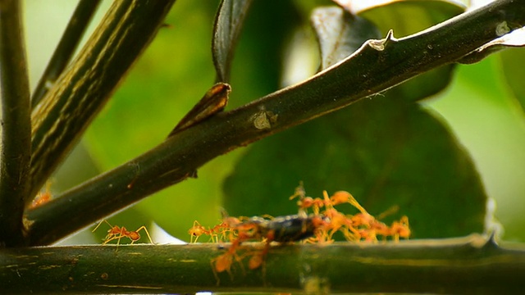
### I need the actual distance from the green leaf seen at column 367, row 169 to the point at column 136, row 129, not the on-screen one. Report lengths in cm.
About 5.0 cm.

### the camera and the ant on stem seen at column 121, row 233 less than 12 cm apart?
Nope.

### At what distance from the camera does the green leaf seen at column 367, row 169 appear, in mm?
The green leaf seen at column 367, row 169 sits about 205 mm away.

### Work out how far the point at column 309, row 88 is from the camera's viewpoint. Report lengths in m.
Roughly 0.149 m from the viewpoint.

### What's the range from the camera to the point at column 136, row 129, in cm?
Depth: 22.3 cm.

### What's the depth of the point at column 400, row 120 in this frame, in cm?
Roughly 21.0 cm from the viewpoint.

